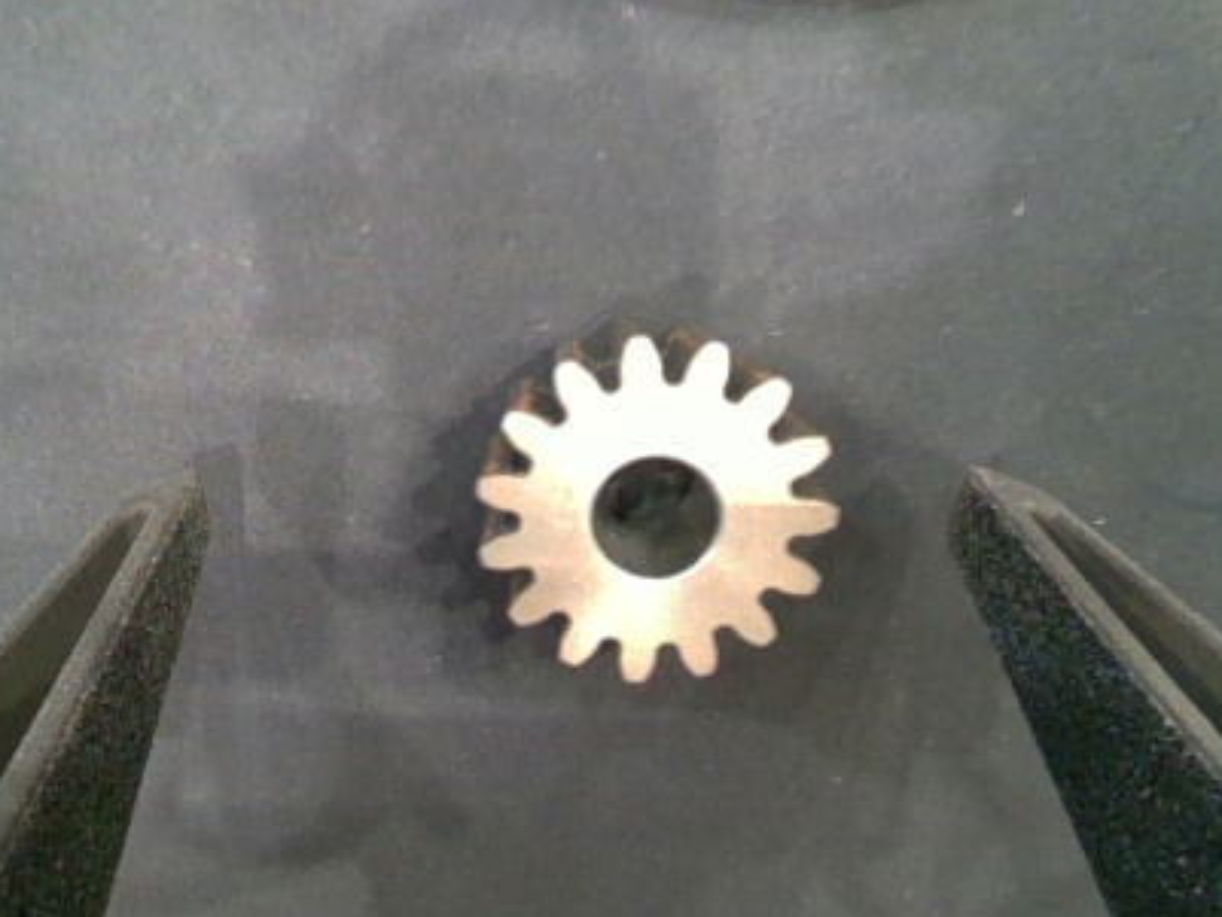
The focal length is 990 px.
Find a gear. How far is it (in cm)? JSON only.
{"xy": [653, 440], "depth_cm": 11.3}
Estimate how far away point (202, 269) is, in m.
0.132
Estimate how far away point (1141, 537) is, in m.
0.137
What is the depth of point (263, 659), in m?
0.151
